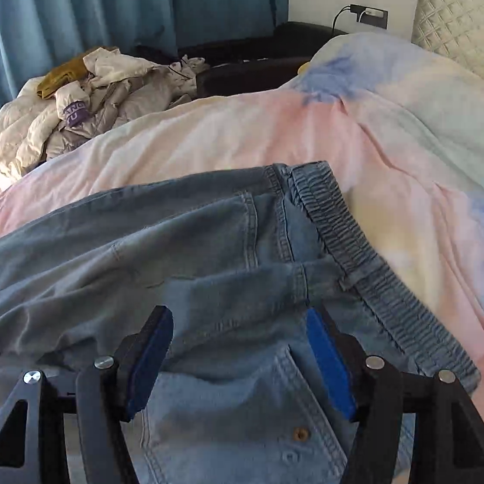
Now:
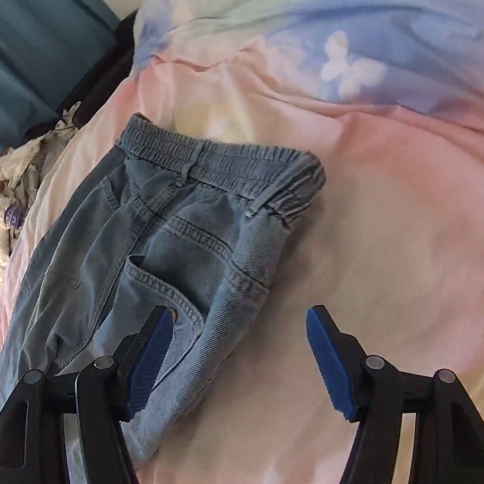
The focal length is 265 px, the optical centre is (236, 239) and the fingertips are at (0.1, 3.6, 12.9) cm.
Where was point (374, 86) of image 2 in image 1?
out of view
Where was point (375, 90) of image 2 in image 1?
out of view
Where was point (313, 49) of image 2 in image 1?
out of view
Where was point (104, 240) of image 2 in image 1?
[231, 284]
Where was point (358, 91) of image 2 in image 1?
out of view
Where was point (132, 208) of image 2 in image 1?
[291, 281]
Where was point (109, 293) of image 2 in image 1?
[202, 344]
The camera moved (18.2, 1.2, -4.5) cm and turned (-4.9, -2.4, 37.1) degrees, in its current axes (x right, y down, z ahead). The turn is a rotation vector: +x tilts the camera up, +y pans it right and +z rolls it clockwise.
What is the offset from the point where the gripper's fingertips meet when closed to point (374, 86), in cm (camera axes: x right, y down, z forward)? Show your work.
Match in image 1: out of view, so can't triangulate
Estimated depth ≈ 17.8 cm
Right of the camera ≈ 11.9 cm
Down from the camera ≈ -13.2 cm
From the fingertips = (right, down, depth) − fingertips = (11.9, -13.2, 17.8) − (0.1, 3.6, 12.9) = (11.8, -16.8, 4.9) cm
Is that point where the fingertips would close? no
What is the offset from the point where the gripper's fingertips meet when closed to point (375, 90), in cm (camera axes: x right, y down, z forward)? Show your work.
Match in image 1: out of view, so can't triangulate
Estimated depth ≈ 18.1 cm
Right of the camera ≈ 12.2 cm
Down from the camera ≈ -13.0 cm
From the fingertips = (right, down, depth) − fingertips = (12.2, -13.0, 18.1) − (0.1, 3.6, 12.9) = (12.1, -16.6, 5.2) cm
Is that point where the fingertips would close? no
